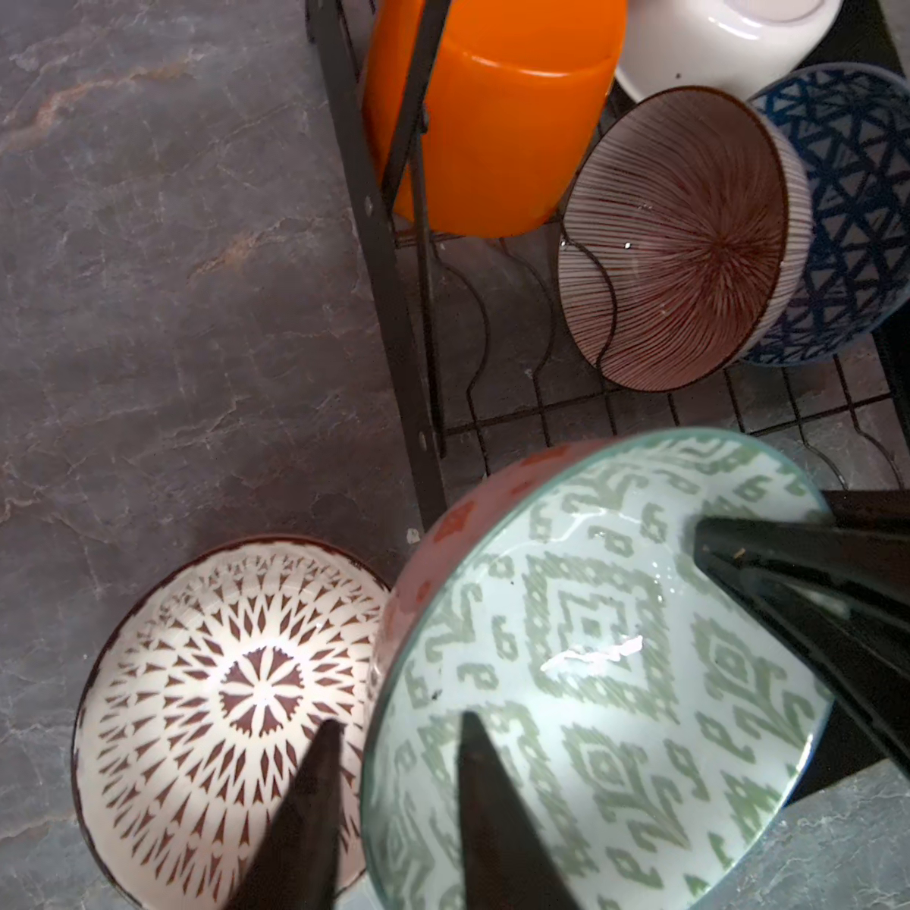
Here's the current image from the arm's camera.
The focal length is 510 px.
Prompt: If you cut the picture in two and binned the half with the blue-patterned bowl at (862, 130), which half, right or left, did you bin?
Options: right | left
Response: right

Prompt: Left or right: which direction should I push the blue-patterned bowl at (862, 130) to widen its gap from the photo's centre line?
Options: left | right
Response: right

